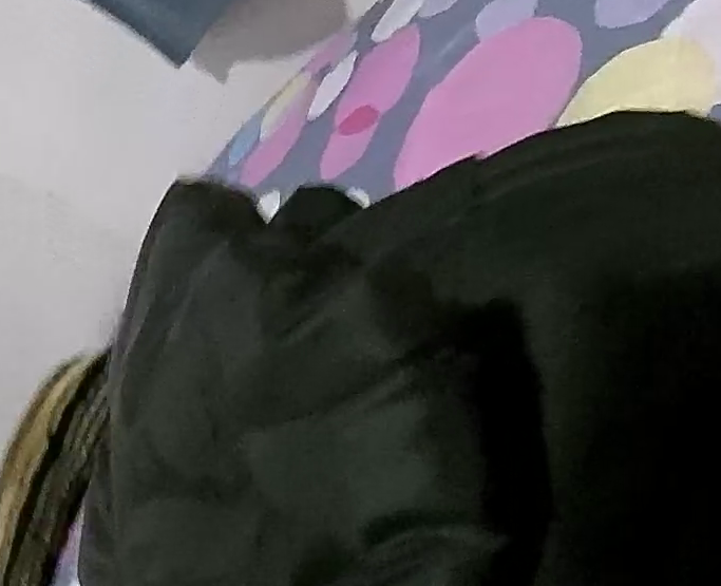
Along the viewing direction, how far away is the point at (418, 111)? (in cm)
45.0 cm
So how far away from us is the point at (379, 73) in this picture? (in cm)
55.2 cm
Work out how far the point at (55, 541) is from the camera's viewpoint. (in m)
0.663 m
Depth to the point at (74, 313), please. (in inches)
48.3 in
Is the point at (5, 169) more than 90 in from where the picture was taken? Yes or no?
No
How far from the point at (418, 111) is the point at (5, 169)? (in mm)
989 mm
